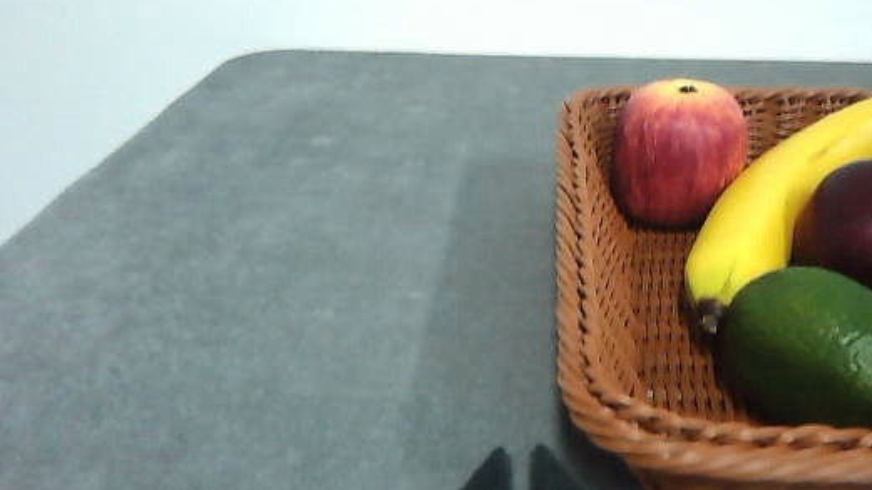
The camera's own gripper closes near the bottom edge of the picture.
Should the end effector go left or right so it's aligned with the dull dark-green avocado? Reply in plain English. To line up with the dull dark-green avocado, the gripper must shift right.
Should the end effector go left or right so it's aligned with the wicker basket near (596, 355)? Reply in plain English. To line up with the wicker basket, the gripper must shift right.
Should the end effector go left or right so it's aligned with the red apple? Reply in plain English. To line up with the red apple, the gripper must shift right.
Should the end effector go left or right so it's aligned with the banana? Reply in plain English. To line up with the banana, the gripper must shift right.
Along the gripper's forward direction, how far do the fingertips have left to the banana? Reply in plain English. The axial distance from the jaws to the banana is 24.8 cm.
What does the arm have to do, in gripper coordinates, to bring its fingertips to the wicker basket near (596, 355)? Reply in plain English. Measured from the fingertips in the tool frame, the wicker basket near (596, 355) lies 2.2 cm right, 3.2 cm down and 10.9 cm forward.
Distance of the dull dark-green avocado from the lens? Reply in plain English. The camera sees the dull dark-green avocado at a depth of 25.5 cm.
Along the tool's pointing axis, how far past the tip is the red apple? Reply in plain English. The along-axis distance from the fingertips to the red apple works out to 27.0 cm.
